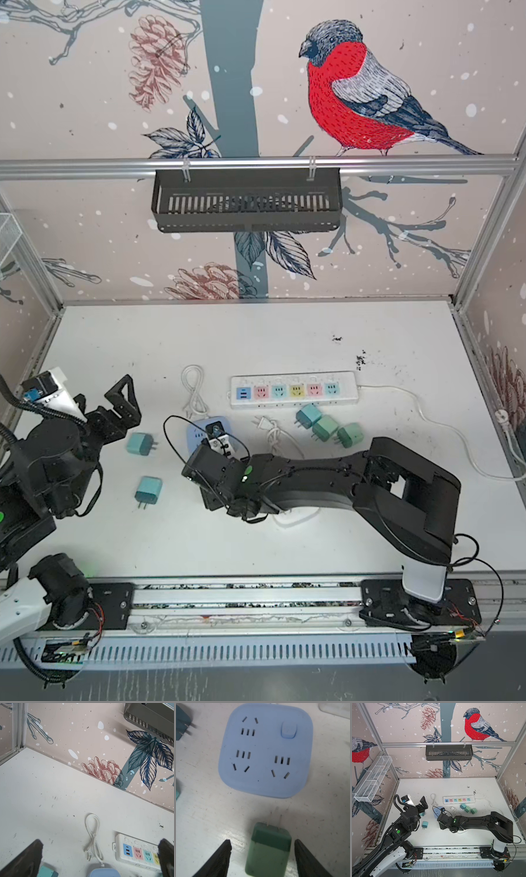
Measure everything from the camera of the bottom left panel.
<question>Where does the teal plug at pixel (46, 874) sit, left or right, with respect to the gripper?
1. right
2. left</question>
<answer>2</answer>
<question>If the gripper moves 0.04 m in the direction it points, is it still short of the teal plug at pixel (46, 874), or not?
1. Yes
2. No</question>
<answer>1</answer>
